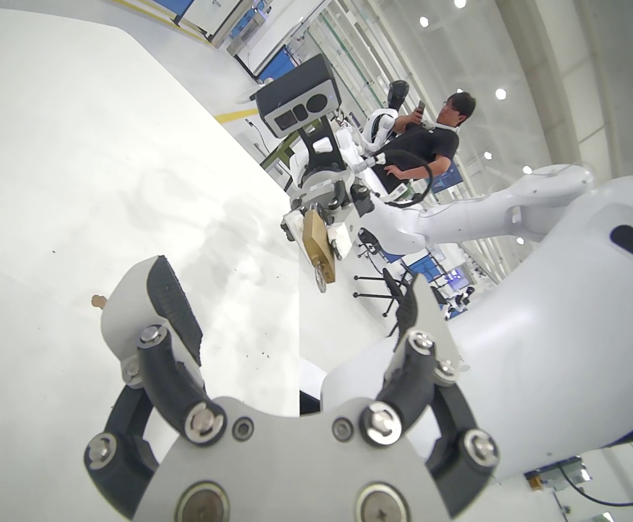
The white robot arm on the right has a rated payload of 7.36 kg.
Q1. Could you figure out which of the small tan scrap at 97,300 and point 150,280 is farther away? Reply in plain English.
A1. Between the small tan scrap at 97,300 and point 150,280, the object deeper in the scene is the small tan scrap at 97,300.

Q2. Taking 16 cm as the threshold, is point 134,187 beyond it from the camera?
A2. yes

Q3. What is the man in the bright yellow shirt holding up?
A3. His shirt is black; he's holding a dark handheld device.

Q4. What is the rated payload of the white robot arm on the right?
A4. The white robot arm on the right has a rated payload of 7.36 kg.

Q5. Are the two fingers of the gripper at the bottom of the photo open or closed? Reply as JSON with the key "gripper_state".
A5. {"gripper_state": "open"}

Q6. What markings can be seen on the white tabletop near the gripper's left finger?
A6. Small dark specks and a brownish spot

